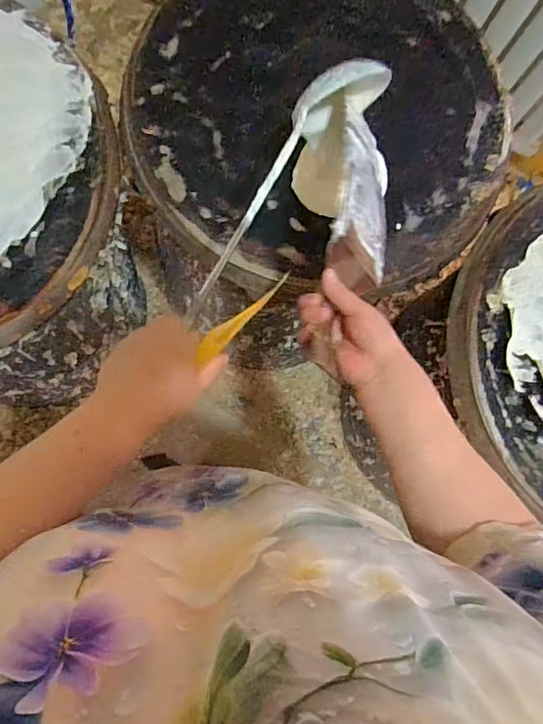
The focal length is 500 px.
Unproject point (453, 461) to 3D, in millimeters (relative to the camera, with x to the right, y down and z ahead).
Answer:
(157, 87, 441)

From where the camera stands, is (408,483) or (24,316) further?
(24,316)

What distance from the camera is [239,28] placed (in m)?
0.763

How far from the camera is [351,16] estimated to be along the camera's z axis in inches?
30.54

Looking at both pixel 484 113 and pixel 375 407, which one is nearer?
pixel 375 407

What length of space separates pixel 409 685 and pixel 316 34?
0.839 m

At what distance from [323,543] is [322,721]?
102mm

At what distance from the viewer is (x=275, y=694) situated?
0.615 feet

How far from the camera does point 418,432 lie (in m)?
0.462

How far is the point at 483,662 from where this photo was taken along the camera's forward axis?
20.4 centimetres

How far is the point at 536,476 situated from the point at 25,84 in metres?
0.870

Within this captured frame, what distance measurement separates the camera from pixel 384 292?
0.741 m

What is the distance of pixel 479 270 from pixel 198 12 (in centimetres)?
55.6

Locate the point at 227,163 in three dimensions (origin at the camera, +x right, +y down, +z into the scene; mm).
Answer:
(-65, -287, 738)

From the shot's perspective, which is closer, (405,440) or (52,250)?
(405,440)

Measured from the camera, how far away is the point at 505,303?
71.5cm

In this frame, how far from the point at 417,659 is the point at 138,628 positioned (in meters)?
0.121

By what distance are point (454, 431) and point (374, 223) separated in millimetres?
236

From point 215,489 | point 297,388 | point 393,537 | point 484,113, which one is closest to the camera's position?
point 393,537

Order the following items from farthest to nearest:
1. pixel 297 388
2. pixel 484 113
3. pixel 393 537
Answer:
pixel 297 388 > pixel 484 113 > pixel 393 537

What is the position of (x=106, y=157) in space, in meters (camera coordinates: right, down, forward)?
(-0.235, -0.289, 0.715)

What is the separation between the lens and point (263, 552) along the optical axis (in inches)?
10.62

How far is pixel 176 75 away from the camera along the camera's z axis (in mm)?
733
